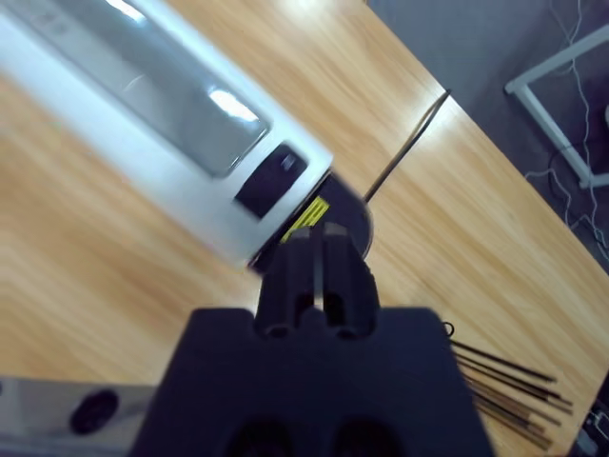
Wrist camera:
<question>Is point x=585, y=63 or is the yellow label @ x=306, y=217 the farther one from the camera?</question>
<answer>Point x=585, y=63.</answer>
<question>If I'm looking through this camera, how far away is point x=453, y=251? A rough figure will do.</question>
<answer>Approximately 18 inches.</answer>
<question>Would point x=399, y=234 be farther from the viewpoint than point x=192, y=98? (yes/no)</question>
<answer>Yes.</answer>
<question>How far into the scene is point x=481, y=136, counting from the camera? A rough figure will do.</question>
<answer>Approximately 19 inches.</answer>
